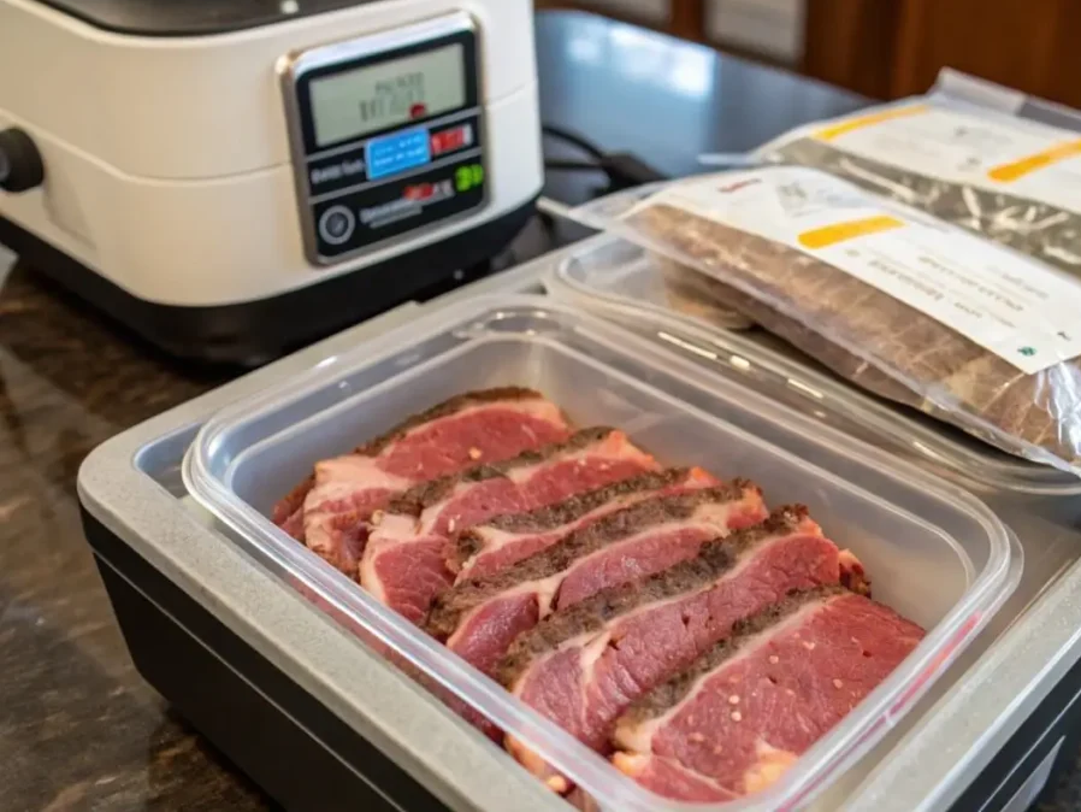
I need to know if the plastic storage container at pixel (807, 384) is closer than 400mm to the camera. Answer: no
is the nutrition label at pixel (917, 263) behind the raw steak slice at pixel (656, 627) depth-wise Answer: yes
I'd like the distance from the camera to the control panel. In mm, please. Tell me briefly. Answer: Depth: 631mm.
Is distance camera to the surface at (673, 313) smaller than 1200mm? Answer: yes
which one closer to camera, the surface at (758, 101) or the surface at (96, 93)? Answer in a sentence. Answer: It looks like the surface at (96, 93) is nearer.
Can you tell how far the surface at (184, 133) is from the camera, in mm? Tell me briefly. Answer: Close to 587mm.
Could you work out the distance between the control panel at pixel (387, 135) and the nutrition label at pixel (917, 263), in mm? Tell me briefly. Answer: Around 184mm, point to point.
